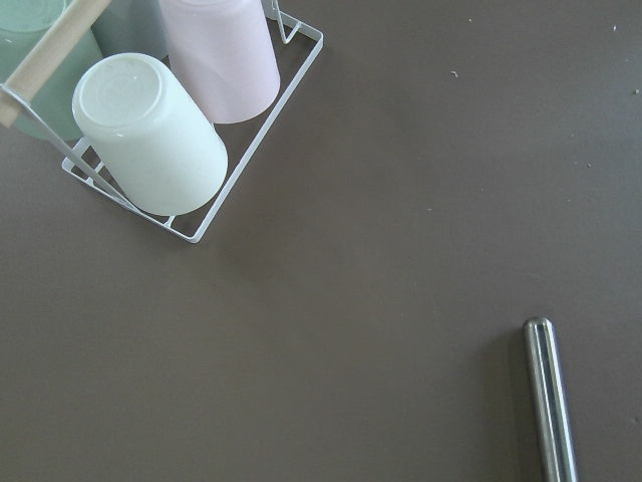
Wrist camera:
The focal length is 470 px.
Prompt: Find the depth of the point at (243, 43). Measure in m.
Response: Roughly 0.287 m from the viewpoint.

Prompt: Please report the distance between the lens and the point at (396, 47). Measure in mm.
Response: About 452 mm.

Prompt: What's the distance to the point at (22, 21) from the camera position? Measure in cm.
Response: It's roughly 25.7 cm from the lens.

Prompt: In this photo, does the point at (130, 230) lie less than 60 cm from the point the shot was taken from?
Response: Yes

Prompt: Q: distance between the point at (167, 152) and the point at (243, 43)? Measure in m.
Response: My estimate is 0.084 m.

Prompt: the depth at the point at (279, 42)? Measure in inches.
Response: Somewhere near 17.6 in.

